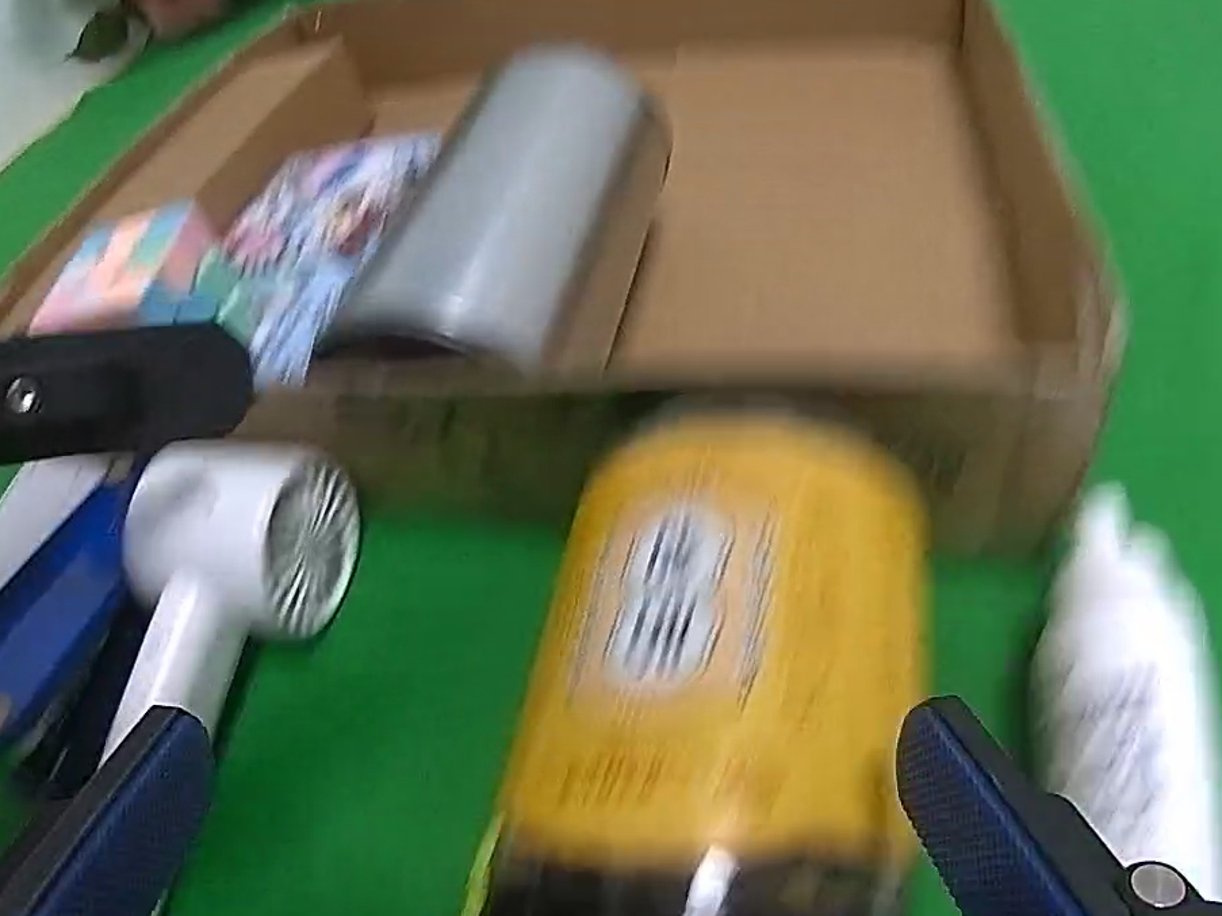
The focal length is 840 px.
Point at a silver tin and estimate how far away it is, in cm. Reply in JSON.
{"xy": [524, 217], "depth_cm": 28.6}
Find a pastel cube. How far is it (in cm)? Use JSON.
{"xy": [131, 257], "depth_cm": 30.2}
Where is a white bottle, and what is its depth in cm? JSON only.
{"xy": [1133, 677], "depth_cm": 17.2}
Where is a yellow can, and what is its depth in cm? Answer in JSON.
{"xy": [727, 650], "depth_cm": 15.7}
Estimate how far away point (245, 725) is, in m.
0.263
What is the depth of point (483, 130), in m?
0.319
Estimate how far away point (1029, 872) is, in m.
0.069
